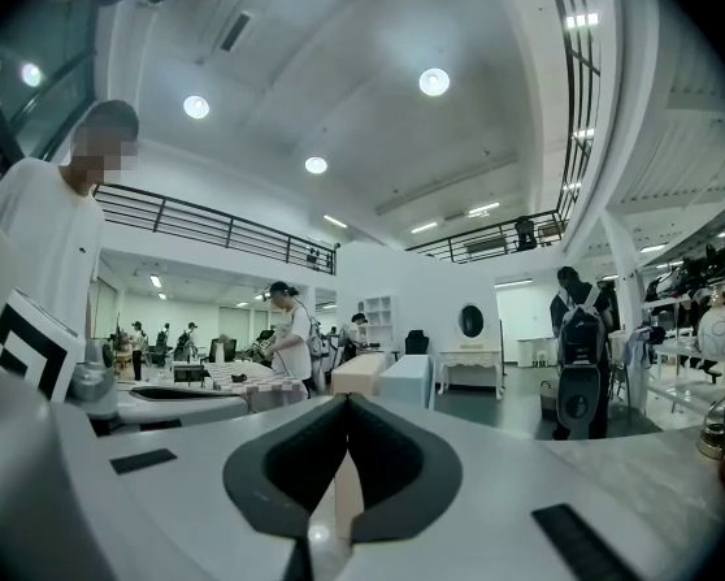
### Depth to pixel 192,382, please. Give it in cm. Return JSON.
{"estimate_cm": 262.9}

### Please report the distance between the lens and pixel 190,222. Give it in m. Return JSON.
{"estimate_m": 2.988}

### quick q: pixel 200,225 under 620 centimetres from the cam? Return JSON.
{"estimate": true}

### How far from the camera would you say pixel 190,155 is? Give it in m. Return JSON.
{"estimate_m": 3.081}

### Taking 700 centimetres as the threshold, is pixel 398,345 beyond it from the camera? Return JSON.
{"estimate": false}

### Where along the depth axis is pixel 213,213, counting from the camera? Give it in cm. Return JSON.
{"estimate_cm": 341.5}

